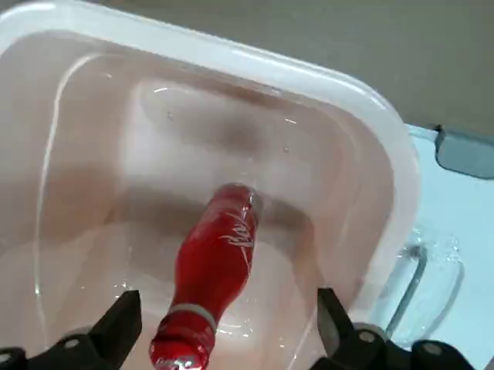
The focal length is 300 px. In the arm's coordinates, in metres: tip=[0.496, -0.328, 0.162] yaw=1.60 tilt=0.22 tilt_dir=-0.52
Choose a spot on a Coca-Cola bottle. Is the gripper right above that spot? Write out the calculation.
Coca-Cola bottle: at (214, 254)
Where the gripper would land: (245, 240)
Error right in the picture ~ -0.017 m
Error up in the picture ~ 0.001 m
Picture right, in the arm's axes = (cos(yaw), sin(yaw)) = (cos(1.60), sin(1.60)) = (-0.029, 1.000)
Picture up, in the arm's axes = (-sin(yaw), cos(yaw)) = (-1.000, -0.029)
Move = error right * picture right + error up * picture up = -0.017 * (-0.029, 1.000) + 0.001 * (-1.000, -0.029) = (-0.001, -0.017) m
Goal = tip + move = (0.496, -0.328) + (-0.001, -0.017) = (0.495, -0.345) m
Length of the move = sqrt((-0.001)**2 + (-0.017)**2) = 0.017 m
Lined up (within 0.02 m)? 0.017 < 0.02, so yes
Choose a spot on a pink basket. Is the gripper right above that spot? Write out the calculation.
Pink basket: at (231, 51)
Where the gripper would land: (245, 240)
Error right in the picture ~ 0.001 m
Error up in the picture ~ 0.117 m
Picture right, in the arm's axes = (cos(yaw), sin(yaw)) = (cos(1.60), sin(1.60)) = (-0.029, 1.000)
Picture up, in the arm's axes = (-sin(yaw), cos(yaw)) = (-1.000, -0.029)
Move = error right * picture right + error up * picture up = 0.001 * (-0.029, 1.000) + 0.117 * (-1.000, -0.029) = (-0.117, -0.002) m
Goal = tip + move = (0.496, -0.328) + (-0.117, -0.002) = (0.379, -0.330) m
Length of the move = sqrt((-0.117)**2 + (-0.002)**2) = 0.117 m
Lined up (within 0.02 m)? 0.117 >= 0.02, so no
